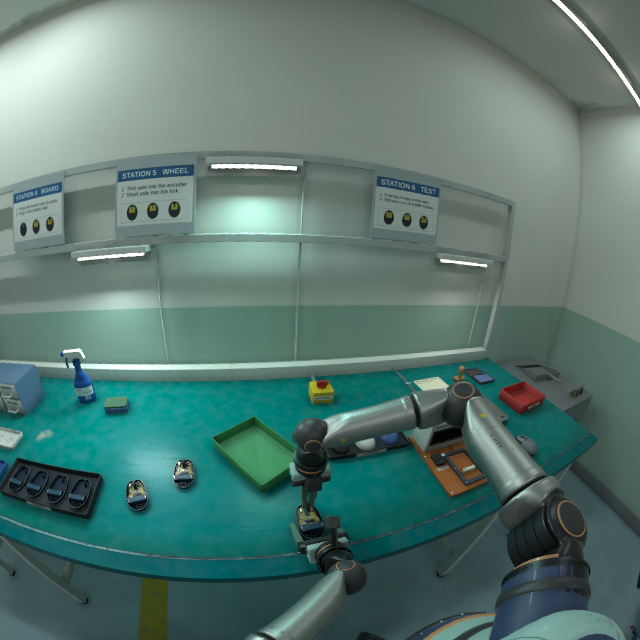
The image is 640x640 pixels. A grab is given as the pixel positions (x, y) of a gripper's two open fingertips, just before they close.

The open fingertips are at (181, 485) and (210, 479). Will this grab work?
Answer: No

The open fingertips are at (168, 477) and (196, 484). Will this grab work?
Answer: Yes

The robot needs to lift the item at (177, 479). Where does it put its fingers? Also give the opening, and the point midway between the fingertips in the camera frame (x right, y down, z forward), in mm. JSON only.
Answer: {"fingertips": [[168, 478], [199, 473]], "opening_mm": 89, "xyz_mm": [-372, 428, 656]}

